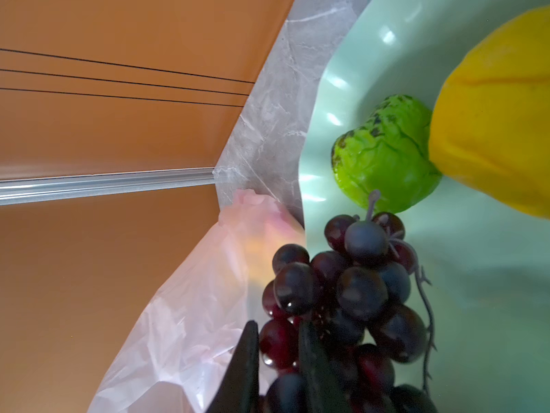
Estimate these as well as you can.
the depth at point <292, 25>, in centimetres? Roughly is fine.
~30 centimetres
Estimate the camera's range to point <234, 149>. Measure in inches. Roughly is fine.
~21 inches
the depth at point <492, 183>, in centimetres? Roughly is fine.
~9 centimetres
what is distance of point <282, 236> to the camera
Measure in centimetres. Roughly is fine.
~29 centimetres
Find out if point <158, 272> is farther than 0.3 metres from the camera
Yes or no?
yes
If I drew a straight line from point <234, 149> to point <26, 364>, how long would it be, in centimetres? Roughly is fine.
~65 centimetres
